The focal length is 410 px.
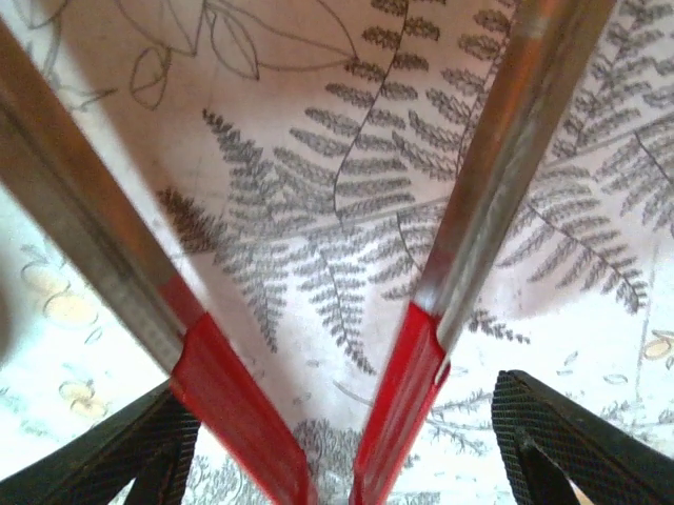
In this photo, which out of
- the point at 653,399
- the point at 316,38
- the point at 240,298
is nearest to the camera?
the point at 316,38

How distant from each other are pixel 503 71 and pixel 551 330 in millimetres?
70

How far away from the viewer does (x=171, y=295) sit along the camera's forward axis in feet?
0.296

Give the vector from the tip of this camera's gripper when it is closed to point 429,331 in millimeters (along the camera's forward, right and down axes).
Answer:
(4, 20, -14)

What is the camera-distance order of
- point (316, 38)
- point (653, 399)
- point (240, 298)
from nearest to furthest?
point (316, 38) < point (240, 298) < point (653, 399)

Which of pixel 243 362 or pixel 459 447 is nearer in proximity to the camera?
pixel 243 362

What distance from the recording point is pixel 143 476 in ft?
0.266

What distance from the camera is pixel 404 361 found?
0.347ft

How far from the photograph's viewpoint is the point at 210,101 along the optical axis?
7.2 cm

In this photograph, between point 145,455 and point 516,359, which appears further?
point 516,359

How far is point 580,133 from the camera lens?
0.079m

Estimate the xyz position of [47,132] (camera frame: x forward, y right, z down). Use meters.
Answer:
(0.069, -0.050, -0.021)

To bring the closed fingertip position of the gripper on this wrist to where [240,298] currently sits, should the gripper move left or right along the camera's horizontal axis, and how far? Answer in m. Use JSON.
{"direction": "left", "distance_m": 0.025}

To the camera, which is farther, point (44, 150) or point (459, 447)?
point (459, 447)

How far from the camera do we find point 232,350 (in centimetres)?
10.4

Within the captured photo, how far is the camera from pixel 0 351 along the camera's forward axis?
10.2 cm

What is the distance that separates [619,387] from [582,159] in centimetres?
8.1

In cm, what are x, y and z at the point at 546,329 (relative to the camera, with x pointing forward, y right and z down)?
(10.8, 5.5, 1.9)

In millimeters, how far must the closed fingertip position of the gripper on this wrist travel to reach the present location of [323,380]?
19

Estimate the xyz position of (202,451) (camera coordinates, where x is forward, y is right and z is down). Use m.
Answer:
(0.130, -0.043, 0.062)

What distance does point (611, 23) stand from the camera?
0.069 m

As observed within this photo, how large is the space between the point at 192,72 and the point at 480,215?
61mm

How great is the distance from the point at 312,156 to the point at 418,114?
2.1 cm

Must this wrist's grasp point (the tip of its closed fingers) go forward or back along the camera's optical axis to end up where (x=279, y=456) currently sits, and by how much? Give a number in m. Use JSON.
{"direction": "forward", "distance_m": 0.024}

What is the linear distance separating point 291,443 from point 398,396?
40 millimetres

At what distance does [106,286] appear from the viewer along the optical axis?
85 millimetres

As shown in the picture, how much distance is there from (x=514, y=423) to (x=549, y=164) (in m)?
0.054
